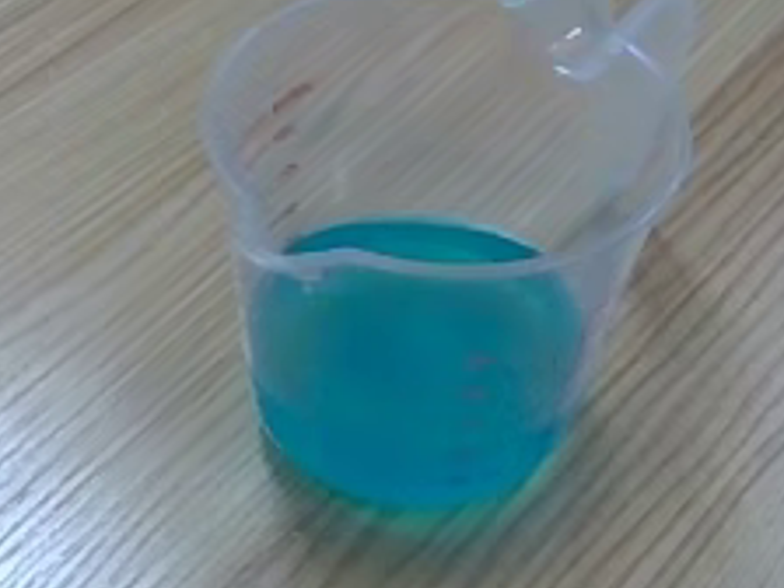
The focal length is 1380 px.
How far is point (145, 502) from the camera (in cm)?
31.3
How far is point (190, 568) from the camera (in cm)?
30.1
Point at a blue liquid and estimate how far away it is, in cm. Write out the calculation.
Pixel: (407, 386)
Opposite edges: (253, 365), (579, 365)
Size in pixels = 579 − 253 = 326 px
True size ≈ 6.8 cm
Distance from the camera = focal length × true size ÷ size in pixels = 1380 × 6.8 ÷ 326 = 28.8 cm
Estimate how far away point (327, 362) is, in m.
0.28
